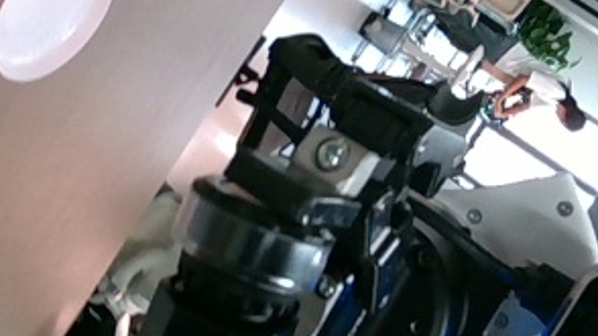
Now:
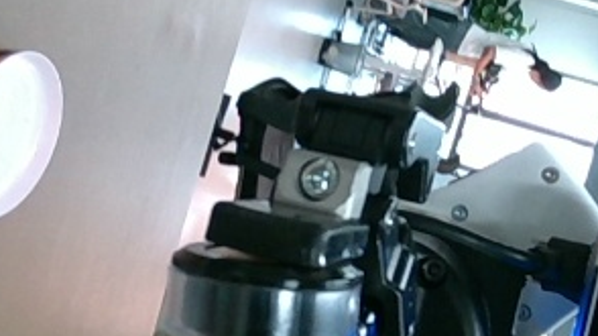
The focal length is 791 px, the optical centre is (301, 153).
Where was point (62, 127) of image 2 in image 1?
[105, 16]
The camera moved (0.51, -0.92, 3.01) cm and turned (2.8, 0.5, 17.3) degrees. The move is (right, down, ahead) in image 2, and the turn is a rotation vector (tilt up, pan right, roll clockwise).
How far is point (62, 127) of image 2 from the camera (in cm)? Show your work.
Match in image 1: (105, 16)
Lens distortion: small
Corrected for the turn = (105, 16) rotated by (-2.8, -0.5, -17.3) degrees = (73, 120)
Disparity in x = 73 - 62 = 11 px
Pixels from centre = 73 - 301 = -228 px
Depth = (focal length * move right - pixels from centre * move ahead) / disparity = (791 * 0.51 - (-228) * 3.01) / 11 = (403.41 - (-686.28)) / 11 = 1089.69 / 11 = 99.1 cm
